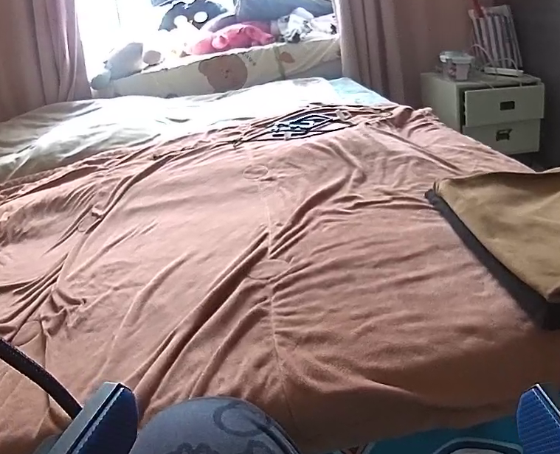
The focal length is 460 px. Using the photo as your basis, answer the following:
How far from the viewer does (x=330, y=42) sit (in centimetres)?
197.0

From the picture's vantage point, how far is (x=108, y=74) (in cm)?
192.7

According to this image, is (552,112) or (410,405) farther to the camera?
(552,112)

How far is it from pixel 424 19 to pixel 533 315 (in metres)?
1.93

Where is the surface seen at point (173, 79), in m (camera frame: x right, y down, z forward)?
(-0.465, -0.637, 1.947)

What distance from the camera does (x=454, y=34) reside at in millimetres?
1993

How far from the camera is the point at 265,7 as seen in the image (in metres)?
2.10

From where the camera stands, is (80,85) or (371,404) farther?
(80,85)

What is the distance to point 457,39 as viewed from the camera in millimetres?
2002

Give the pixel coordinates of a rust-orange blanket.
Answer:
(201, 262)

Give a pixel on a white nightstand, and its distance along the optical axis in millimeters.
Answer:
(489,110), 1701 millimeters

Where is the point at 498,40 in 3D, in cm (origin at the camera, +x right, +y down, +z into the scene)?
(94.0, -85.2, 183.2)

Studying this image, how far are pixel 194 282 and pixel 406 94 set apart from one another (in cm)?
178.9

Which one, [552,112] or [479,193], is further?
[552,112]

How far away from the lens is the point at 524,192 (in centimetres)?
53.7

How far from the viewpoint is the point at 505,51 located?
1.84 metres

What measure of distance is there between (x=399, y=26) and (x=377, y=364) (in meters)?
1.92

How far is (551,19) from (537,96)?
0.34 metres

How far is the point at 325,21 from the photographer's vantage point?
82.18 inches
